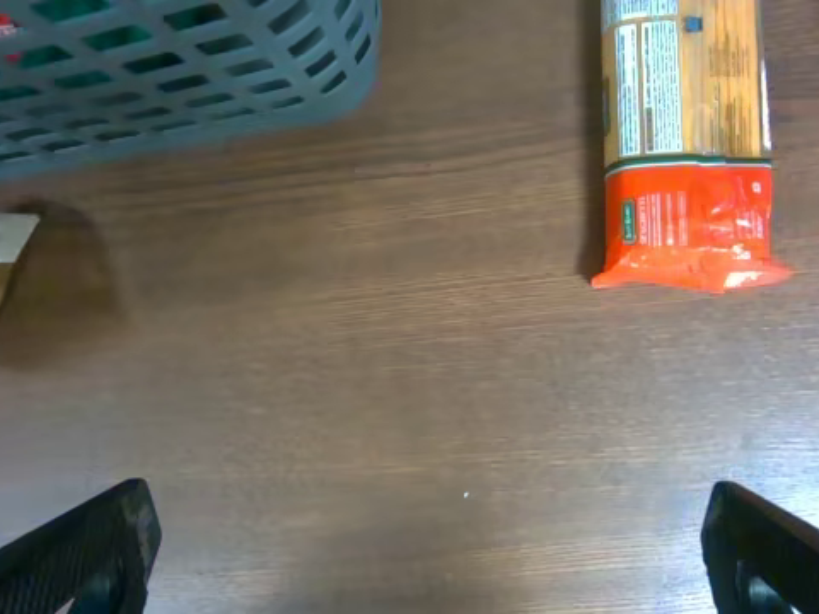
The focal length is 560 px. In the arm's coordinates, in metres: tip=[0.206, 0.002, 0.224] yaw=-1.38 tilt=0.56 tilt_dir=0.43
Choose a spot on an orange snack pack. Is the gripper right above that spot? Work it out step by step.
Orange snack pack: pixel (685, 70)
Where the gripper would land: (494, 410)
Error right in the picture: about 0.106 m
Error up in the picture: about 0.185 m
Picture right, in the arm's axes = (cos(yaw), sin(yaw)) = (cos(-1.38), sin(-1.38)) = (0.190, -0.982)
Picture up, in the arm's axes = (-sin(yaw), cos(yaw)) = (0.982, 0.190)
Move = error right * picture right + error up * picture up = 0.106 * (0.190, -0.982) + 0.185 * (0.982, 0.190) = (0.202, -0.069) m
Goal = tip + move = (0.206, 0.002) + (0.202, -0.069) = (0.408, -0.067) m
Length of the move = sqrt(0.202^2 + (-0.069)^2) = 0.213 m
Lined up (within 0.02 m)? 0.213 >= 0.02, so no
